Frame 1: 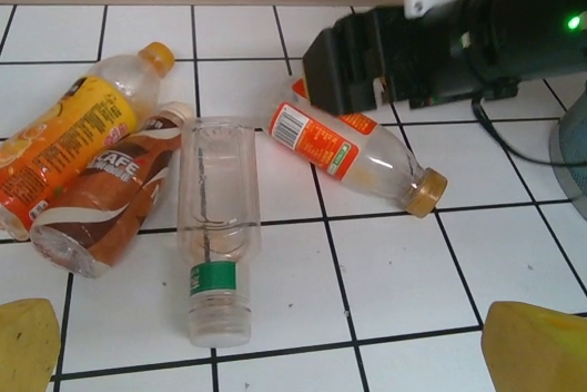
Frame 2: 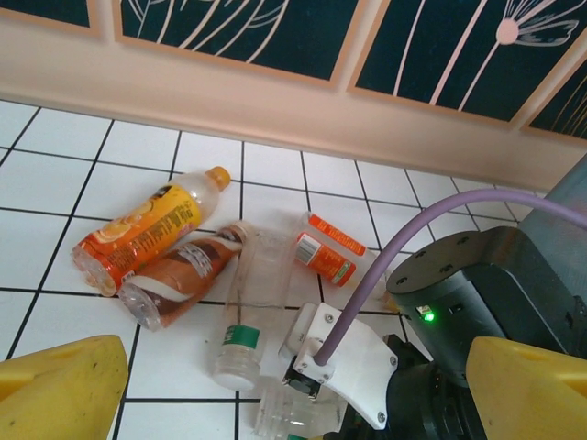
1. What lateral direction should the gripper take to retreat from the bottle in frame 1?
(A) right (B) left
A
